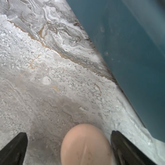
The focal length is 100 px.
<question>depth of the pale pink earphone case at (x=86, y=144)
A rough figure will do. Tell me briefly.</question>
<answer>9 centimeters or so.</answer>
<question>so is the pale pink earphone case at (x=86, y=144) left of the tool tip or what</question>
<answer>No</answer>
